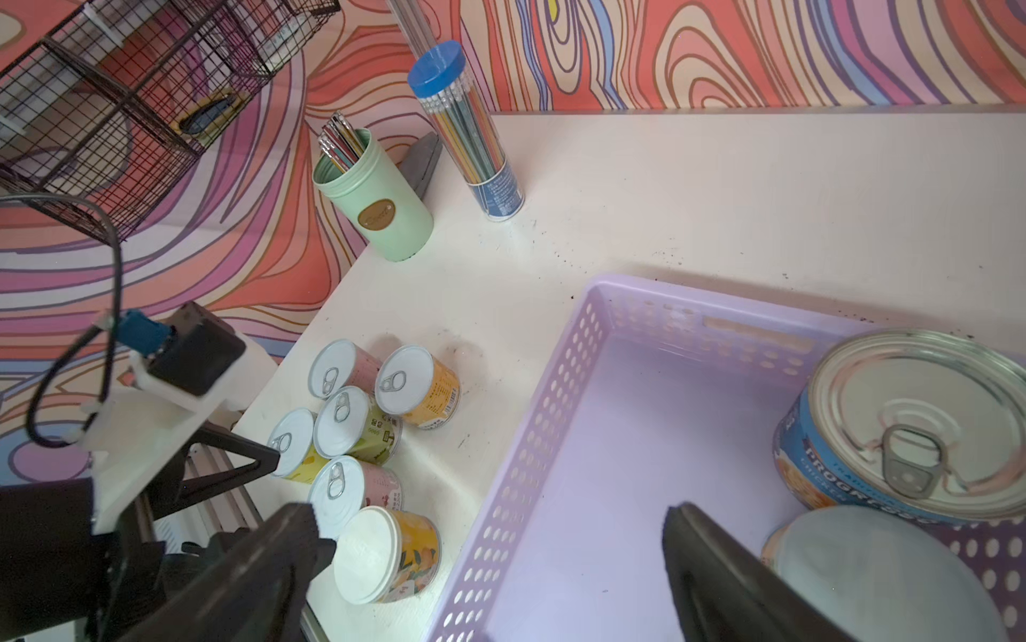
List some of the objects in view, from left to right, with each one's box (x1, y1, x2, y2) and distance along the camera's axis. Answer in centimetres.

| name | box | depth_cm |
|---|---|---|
| small tin can | [308, 339, 381, 399] | 44.8 |
| green pencil cup | [313, 129, 433, 262] | 50.3 |
| small tin can | [313, 386, 403, 465] | 39.6 |
| can with white lid | [332, 506, 440, 605] | 29.6 |
| small tin can | [375, 345, 460, 429] | 38.8 |
| clear pencil tube | [408, 41, 524, 220] | 39.2 |
| purple plastic basket | [424, 276, 1026, 642] | 33.7 |
| can with white lid | [761, 506, 1008, 642] | 17.4 |

